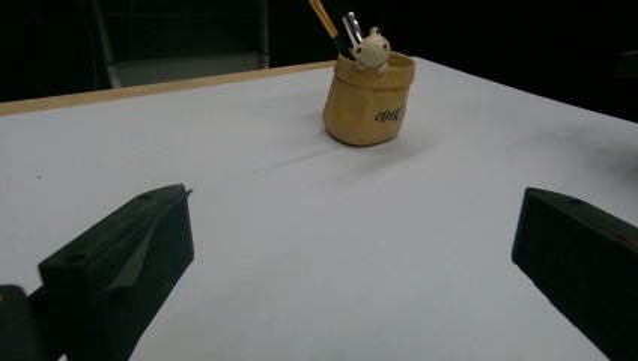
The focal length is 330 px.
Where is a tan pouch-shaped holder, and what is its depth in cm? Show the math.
Location: (364, 109)
Endpoints: (330, 88), (406, 106)
Apparent size = √((406 − 330)² + (106 − 88)²) = 78 px
Physical size ≈ 7.7 cm
Depth = focal length × physical size / apparent size = 330 × 7.7 / 78 = 32.6 cm
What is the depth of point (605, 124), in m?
0.44
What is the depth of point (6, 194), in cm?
22.2
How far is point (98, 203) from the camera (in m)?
0.22
